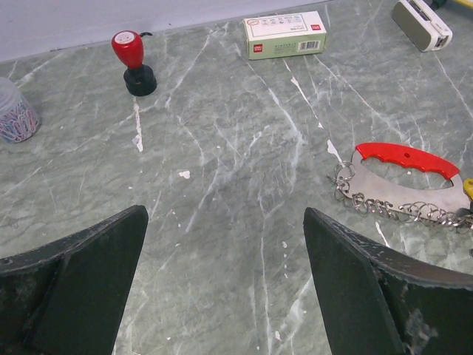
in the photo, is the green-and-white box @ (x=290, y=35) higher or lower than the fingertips higher
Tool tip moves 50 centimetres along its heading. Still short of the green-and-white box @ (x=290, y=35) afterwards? no
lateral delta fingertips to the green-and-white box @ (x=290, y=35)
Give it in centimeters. right: 7.0 centimetres
